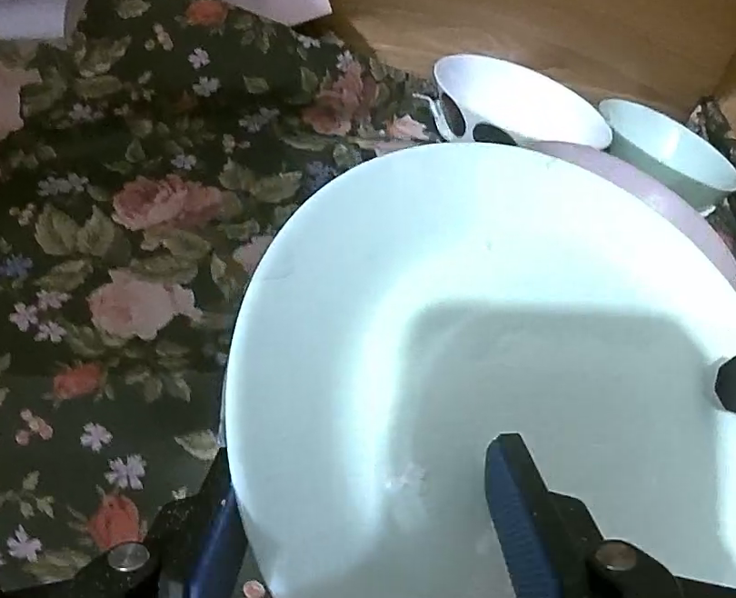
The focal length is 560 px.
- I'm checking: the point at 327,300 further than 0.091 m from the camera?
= Yes.
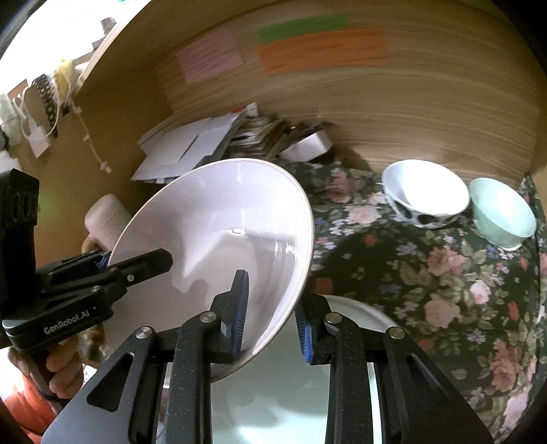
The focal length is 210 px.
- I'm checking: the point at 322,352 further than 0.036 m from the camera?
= Yes.
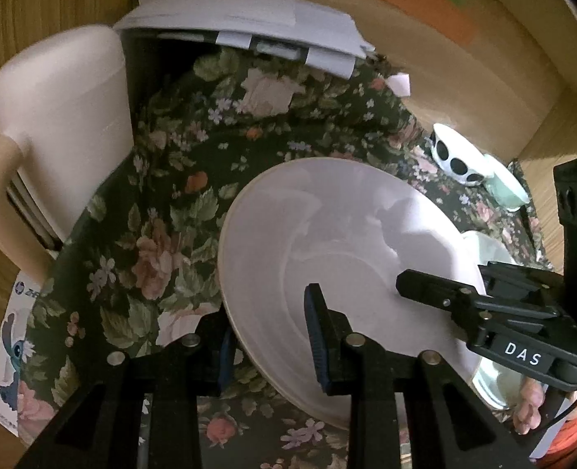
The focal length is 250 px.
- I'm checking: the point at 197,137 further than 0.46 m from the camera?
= No.
